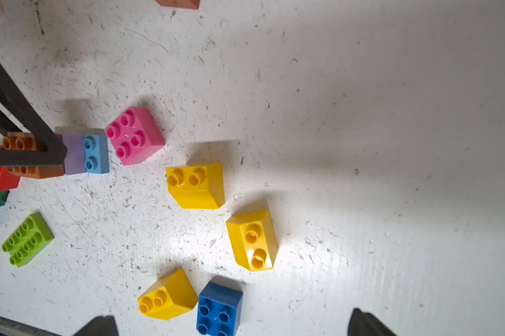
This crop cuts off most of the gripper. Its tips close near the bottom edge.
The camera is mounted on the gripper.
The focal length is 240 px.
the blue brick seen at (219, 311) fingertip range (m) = 0.096
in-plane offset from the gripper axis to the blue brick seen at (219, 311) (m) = left 0.007 / down 0.070
